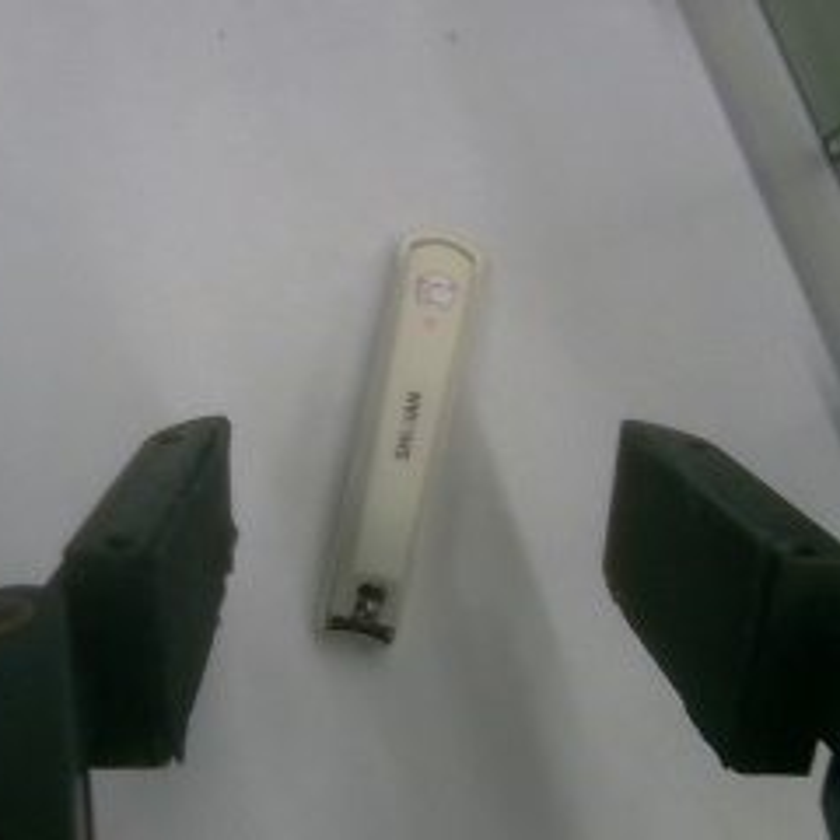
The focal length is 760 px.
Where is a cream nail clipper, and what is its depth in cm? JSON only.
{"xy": [439, 264], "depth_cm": 13.1}
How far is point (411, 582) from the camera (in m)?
0.132
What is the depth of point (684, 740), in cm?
13.0
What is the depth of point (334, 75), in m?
0.144
